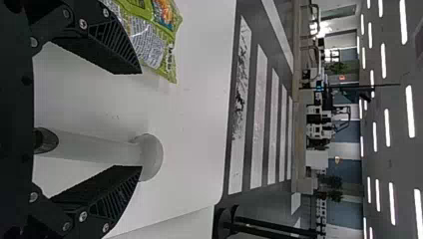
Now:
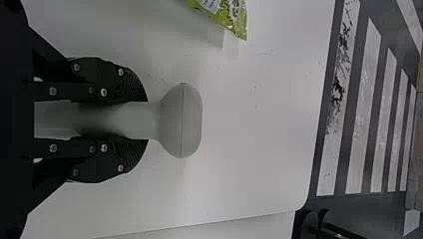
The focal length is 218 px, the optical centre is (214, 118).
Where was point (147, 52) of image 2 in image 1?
[105, 97]
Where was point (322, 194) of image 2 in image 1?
[233, 192]
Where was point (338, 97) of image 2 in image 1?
[240, 107]
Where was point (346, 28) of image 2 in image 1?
[243, 51]
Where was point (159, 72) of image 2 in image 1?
[114, 111]
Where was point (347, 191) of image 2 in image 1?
[251, 186]
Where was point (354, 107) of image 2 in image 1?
[252, 115]
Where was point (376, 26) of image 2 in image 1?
[263, 50]
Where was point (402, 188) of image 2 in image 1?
[288, 177]
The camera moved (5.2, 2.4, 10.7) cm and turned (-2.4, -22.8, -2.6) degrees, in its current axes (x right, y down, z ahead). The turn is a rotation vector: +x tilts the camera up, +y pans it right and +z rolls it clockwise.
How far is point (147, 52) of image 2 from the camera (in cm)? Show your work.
Same point in image 1: (105, 97)
Lens distortion: small
Without the rotation = (105, 97) rotated by (2.4, 22.8, 2.6) degrees = (200, 88)
Shift in x = 200 - 147 = 53 px
Pixels from centre = 200 - 214 = -14 px
Depth = (focal length * move right - pixels from centre * move ahead) / shift = (218 * 5.2 - (-14) * 10.7) / 53 = (1133.6 - (-149.8)) / 53 = 1283.4 / 53 = 24.2 cm
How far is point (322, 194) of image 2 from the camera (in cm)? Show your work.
Same point in image 1: (233, 192)
Lens distortion: small
Without the rotation = (233, 192) rotated by (2.4, 22.8, 2.6) degrees = (324, 193)
Shift in x = 324 - 322 = 2 px, too small to triangulate
Depth by eye: about 217.7 cm
